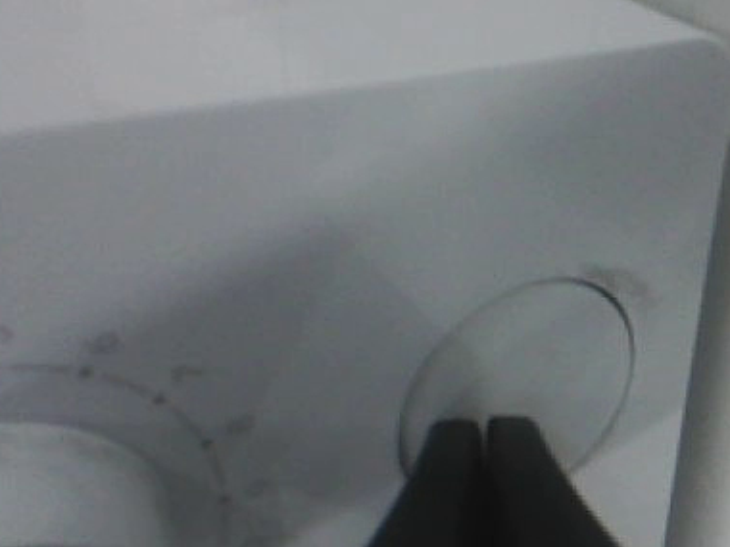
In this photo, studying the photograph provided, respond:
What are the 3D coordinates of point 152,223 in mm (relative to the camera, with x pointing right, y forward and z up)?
(-20, 92, 5)

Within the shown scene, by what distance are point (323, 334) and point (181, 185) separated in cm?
2.3

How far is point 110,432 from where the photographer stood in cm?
9.8

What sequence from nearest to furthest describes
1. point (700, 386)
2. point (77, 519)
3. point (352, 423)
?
point (77, 519) → point (352, 423) → point (700, 386)

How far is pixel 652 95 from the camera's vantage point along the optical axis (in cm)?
10.9

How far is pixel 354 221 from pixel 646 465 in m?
0.066

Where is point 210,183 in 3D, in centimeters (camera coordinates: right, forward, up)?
(-1.4, 9.2, 0.9)

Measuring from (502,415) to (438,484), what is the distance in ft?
0.079

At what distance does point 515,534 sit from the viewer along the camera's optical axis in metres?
0.089

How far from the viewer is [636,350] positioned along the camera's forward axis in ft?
0.414

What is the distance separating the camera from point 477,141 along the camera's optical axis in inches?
4.02

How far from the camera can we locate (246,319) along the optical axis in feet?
0.327

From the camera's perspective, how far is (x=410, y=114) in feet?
0.320

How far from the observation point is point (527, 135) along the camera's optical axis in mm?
104

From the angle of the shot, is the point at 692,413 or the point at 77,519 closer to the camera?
the point at 77,519

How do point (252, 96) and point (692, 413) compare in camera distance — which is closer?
point (252, 96)

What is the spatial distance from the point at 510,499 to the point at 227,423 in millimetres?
31

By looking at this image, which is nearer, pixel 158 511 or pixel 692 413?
pixel 158 511

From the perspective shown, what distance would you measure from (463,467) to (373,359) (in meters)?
0.016

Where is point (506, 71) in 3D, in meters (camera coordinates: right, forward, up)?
(0.015, 0.101, 0.021)

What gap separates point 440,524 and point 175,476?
0.030 meters

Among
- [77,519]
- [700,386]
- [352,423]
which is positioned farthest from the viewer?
[700,386]

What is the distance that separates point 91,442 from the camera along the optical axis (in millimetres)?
96
